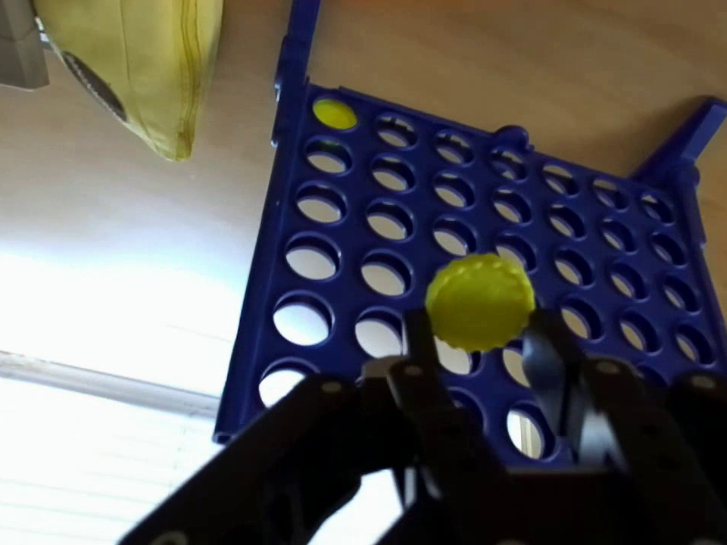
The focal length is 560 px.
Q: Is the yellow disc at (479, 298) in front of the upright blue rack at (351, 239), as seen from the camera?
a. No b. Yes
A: b.
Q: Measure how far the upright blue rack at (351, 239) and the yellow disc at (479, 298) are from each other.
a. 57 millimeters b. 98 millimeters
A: b.
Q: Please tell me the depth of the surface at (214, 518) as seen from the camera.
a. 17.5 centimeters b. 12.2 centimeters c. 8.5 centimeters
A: c.
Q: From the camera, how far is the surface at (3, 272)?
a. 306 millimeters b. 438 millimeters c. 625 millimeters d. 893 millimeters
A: c.
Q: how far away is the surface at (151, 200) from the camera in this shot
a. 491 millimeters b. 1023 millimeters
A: a.
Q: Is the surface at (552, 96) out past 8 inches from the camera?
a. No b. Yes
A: b.
